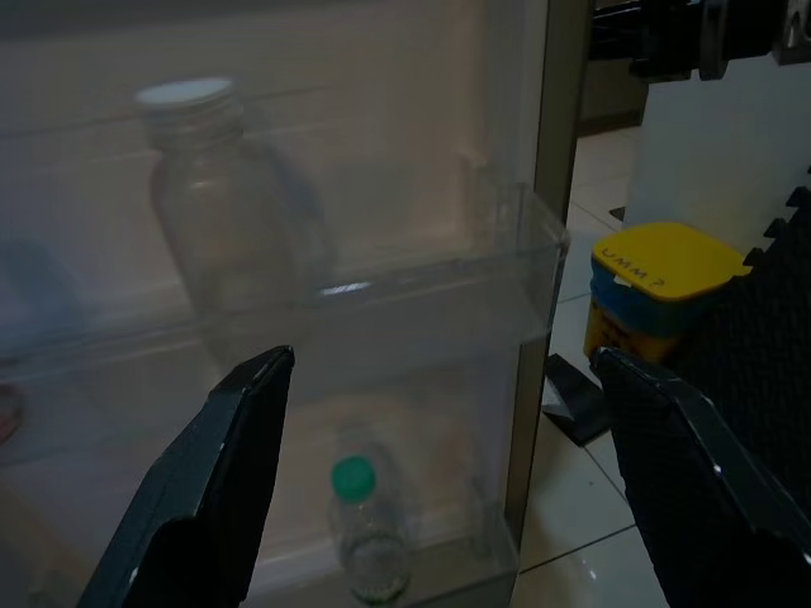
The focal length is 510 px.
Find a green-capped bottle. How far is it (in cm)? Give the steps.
Position in the image: (356, 532)
Opposite edges: (336, 539), (403, 522)
Size in pixels = sqrt((403 - 336)^2 + (539 - 522)^2) = 69 px
Actual size ≈ 5.9 cm
Depth = focal length * actual size / size in pixels = 510 * 5.9 / 69 = 43.6 cm
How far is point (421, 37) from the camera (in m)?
0.269
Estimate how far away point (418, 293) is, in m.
0.252
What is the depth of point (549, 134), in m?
0.310
